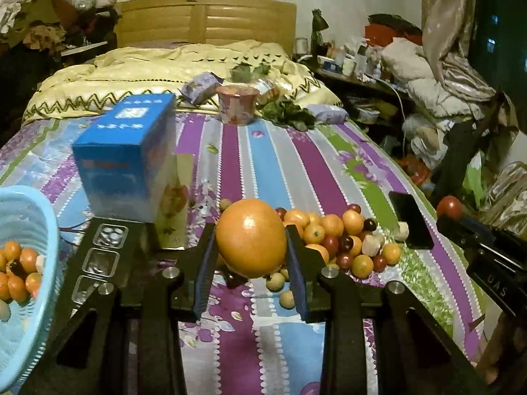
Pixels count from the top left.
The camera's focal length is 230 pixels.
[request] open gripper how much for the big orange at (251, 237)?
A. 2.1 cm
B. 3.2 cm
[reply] B
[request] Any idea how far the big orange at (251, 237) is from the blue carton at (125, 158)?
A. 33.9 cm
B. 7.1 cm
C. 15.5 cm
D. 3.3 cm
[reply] C
